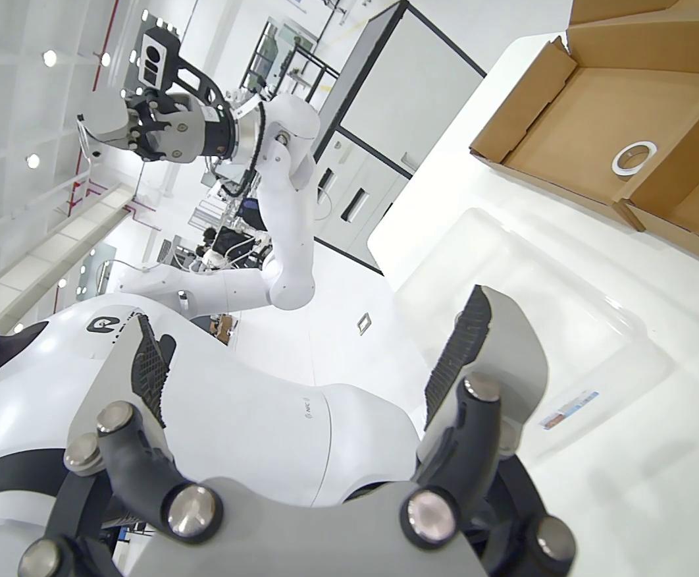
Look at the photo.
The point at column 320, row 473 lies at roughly 42.1 centimeters from the camera.
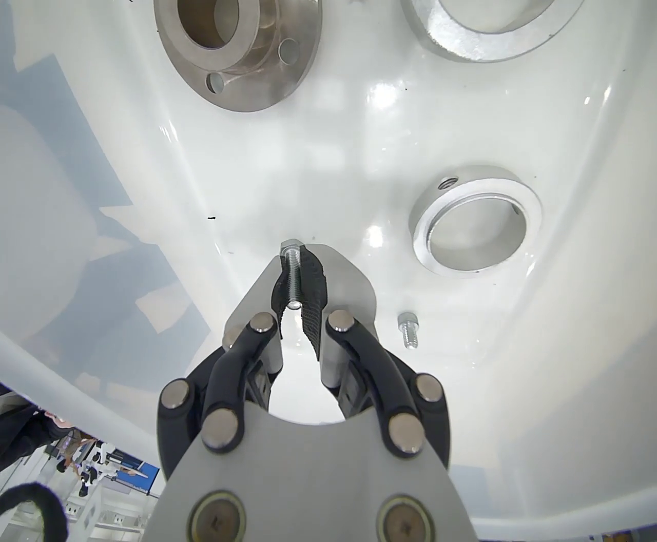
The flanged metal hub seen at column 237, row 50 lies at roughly 6.6 centimeters from the camera.
